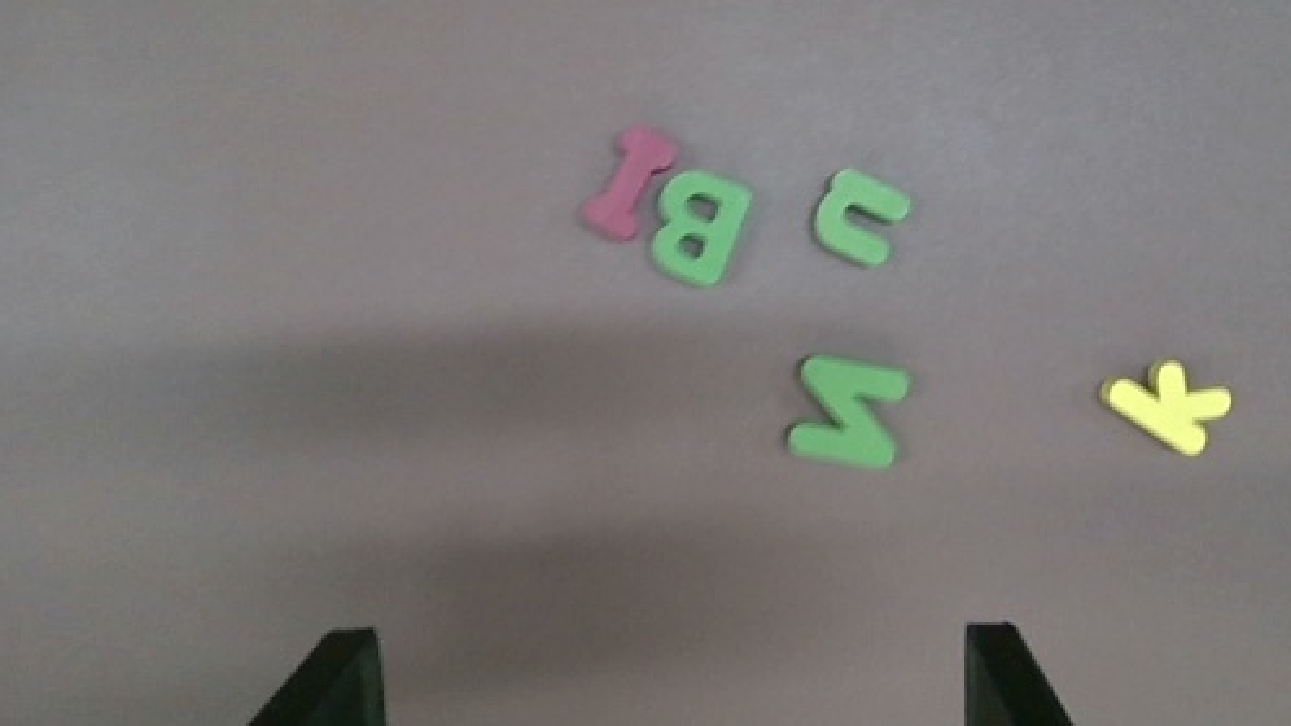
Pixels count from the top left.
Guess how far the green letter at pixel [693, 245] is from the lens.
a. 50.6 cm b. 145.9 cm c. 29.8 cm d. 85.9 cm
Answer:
c
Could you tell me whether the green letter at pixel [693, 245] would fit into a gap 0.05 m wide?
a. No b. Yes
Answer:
b
